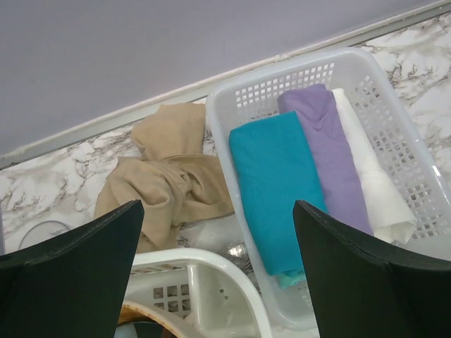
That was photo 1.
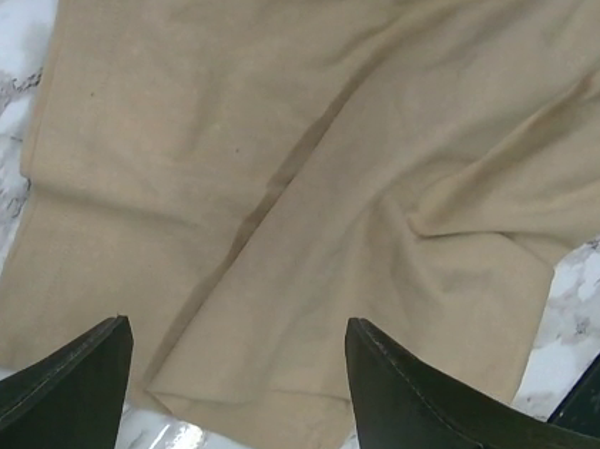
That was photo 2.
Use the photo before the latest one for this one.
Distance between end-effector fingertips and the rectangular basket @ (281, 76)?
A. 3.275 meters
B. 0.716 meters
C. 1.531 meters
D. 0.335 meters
D
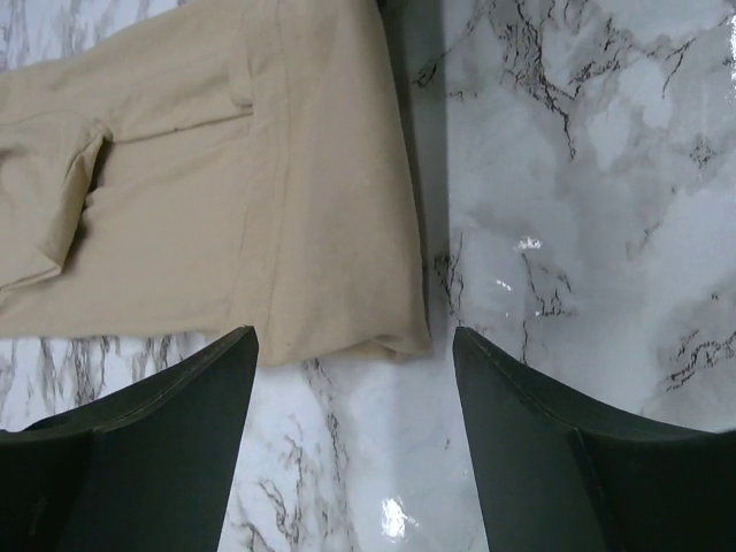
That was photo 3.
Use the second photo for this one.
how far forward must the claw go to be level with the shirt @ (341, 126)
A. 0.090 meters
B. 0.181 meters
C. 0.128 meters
C
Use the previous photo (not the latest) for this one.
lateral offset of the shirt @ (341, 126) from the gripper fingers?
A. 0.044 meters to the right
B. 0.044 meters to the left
A
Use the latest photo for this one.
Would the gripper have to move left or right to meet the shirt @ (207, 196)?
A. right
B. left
B
